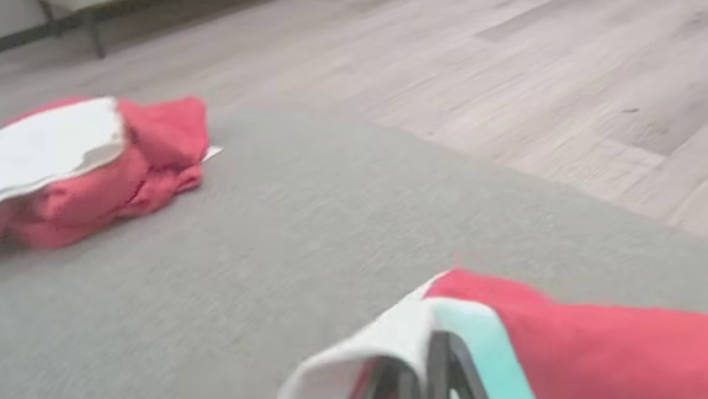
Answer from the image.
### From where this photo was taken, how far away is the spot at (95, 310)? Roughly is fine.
13 inches.

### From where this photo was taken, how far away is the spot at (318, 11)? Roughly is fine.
82 inches.

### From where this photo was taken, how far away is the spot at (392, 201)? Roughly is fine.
16 inches.

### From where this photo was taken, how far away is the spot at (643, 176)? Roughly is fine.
42 inches.

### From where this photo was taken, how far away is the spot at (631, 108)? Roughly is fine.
51 inches.

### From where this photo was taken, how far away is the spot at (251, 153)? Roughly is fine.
19 inches.

